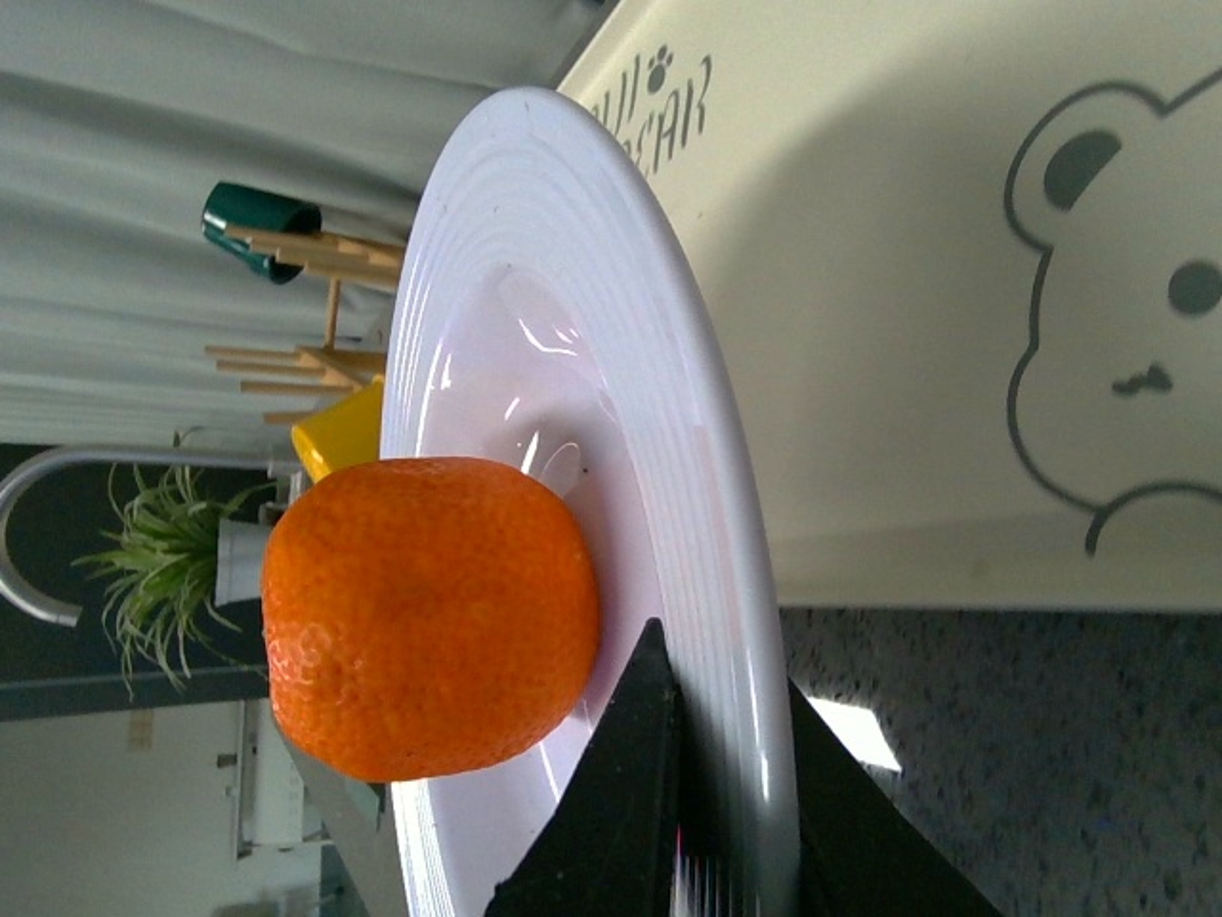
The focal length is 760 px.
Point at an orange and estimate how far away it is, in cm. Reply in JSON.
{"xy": [430, 593], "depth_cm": 13.9}
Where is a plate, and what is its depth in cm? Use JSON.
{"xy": [554, 344], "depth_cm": 16.5}
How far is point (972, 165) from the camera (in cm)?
18.3
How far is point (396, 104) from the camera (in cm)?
45.2
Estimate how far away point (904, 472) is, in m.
0.197
